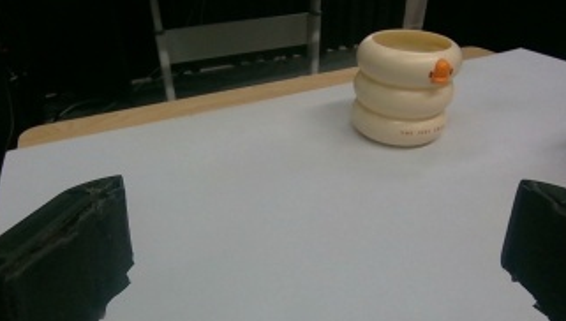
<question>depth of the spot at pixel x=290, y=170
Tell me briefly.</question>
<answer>About 0.372m from the camera.</answer>
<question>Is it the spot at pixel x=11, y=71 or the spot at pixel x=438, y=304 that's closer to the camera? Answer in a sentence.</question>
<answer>The spot at pixel x=438, y=304 is in front.</answer>
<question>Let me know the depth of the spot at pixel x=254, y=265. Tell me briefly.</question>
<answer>Depth: 0.270m.</answer>
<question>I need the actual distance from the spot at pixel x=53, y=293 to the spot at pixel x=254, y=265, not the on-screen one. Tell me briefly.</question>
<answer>About 0.216m apart.</answer>
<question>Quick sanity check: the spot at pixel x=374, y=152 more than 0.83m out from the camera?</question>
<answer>No</answer>
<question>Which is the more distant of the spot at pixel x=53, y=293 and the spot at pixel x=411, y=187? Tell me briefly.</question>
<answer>The spot at pixel x=411, y=187, I'd say.</answer>
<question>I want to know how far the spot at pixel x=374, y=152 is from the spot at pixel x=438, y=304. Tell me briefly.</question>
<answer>0.185m</answer>
